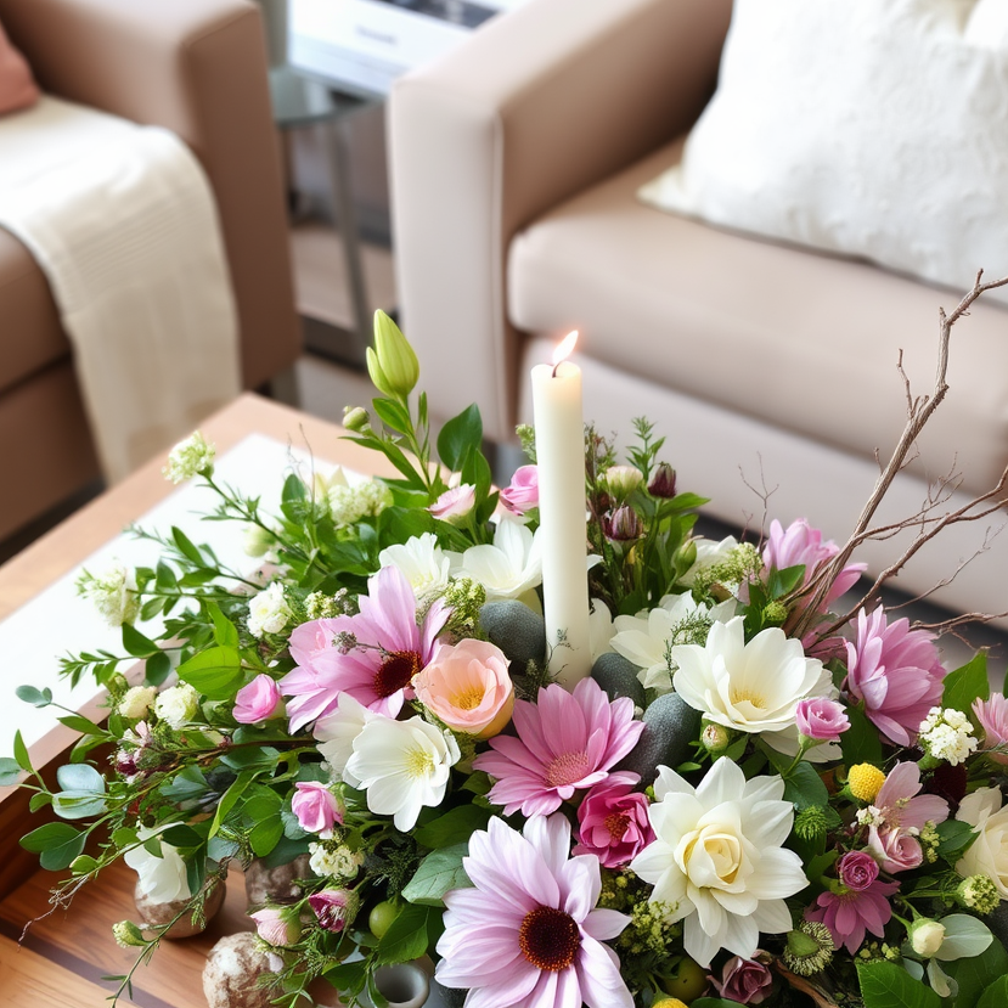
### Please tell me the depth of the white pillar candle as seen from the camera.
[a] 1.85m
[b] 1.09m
b

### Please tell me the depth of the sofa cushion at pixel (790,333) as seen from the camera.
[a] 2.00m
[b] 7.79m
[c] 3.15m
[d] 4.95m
a

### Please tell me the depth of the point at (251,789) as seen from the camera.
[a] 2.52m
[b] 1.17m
b

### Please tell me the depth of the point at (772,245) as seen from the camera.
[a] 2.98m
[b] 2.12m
b

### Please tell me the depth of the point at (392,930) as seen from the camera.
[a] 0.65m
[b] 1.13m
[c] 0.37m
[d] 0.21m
b

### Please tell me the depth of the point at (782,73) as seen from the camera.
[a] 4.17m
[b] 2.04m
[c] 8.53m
b

